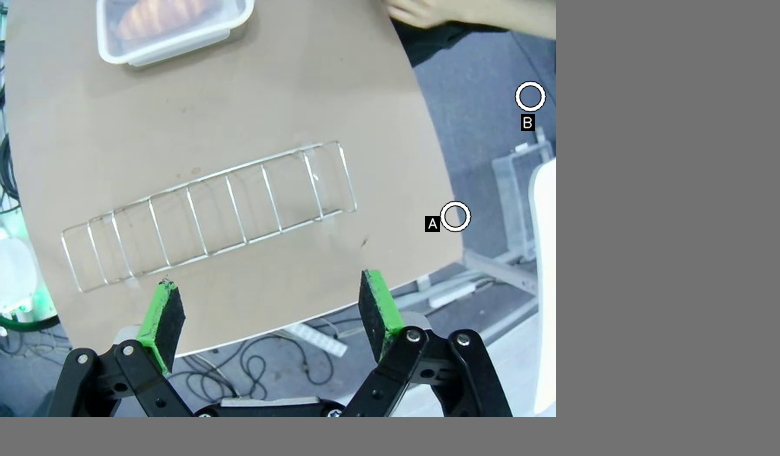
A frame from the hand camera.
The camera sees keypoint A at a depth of 0.4 metres.
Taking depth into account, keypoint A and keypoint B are 1.6 metres apart.
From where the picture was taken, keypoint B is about 1.3 metres away.
